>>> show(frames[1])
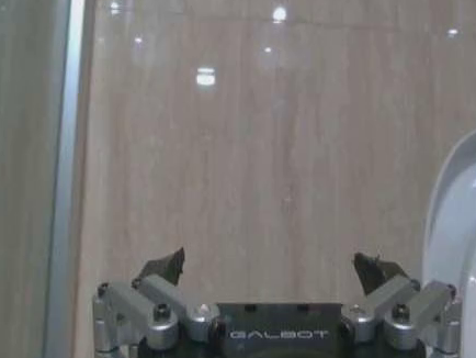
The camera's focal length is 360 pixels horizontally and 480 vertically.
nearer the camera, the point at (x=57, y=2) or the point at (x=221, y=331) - the point at (x=221, y=331)
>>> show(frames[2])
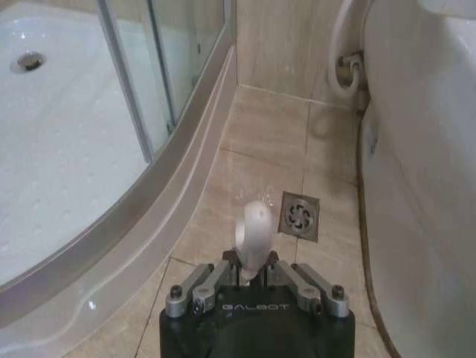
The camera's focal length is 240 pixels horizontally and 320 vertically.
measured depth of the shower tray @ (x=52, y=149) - 22.9 inches
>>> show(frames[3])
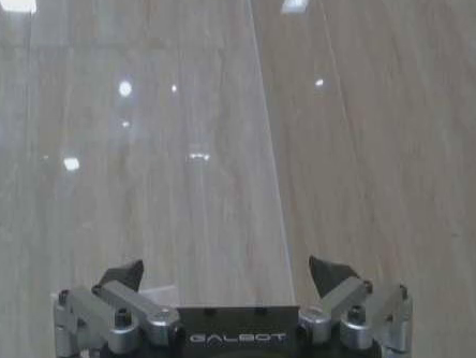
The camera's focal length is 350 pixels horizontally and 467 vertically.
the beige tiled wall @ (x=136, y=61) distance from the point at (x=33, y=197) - 10.6 inches
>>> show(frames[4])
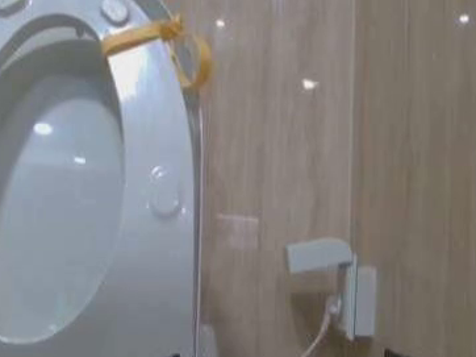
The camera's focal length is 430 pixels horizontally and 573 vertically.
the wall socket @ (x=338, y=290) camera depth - 27.9 inches
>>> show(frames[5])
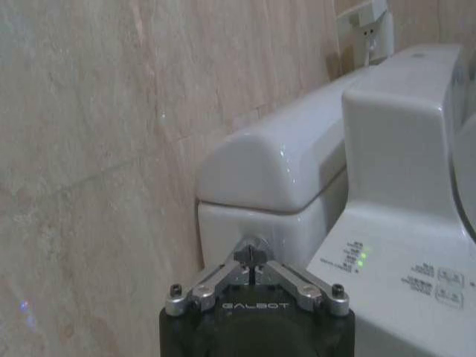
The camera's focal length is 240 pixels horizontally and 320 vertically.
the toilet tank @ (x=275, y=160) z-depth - 10.3 inches
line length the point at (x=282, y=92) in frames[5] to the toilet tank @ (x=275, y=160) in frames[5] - 11.4 inches
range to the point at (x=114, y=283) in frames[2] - 14.4 inches
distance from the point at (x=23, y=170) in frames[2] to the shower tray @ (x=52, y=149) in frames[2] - 2.6 inches
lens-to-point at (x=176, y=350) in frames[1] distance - 4.7 inches
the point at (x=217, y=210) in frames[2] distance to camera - 19.0 inches
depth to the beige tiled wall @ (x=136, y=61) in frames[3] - 26.2 inches
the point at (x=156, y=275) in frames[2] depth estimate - 16.5 inches
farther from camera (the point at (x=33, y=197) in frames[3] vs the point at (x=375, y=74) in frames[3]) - the point at (x=33, y=197) in frames[3]
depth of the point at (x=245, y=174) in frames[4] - 30.5 inches
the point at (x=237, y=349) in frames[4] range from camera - 27.6 inches
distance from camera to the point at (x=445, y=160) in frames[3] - 12.1 inches
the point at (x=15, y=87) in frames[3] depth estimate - 23.3 inches
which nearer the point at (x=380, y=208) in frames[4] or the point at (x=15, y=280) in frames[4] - the point at (x=15, y=280) in frames[4]
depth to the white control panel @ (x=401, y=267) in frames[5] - 7.4 inches
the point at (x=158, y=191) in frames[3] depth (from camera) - 23.2 inches
